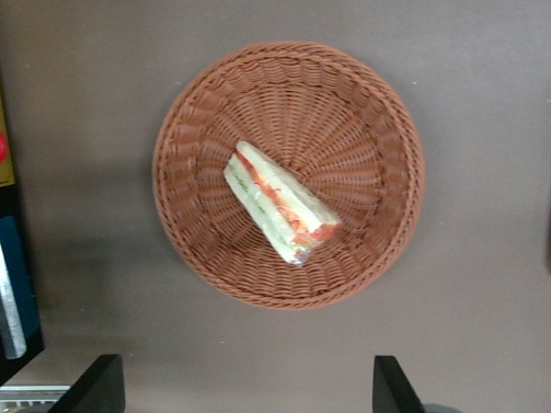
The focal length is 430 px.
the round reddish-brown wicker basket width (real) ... 291 mm
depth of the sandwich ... 420 mm
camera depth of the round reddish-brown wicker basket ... 469 mm
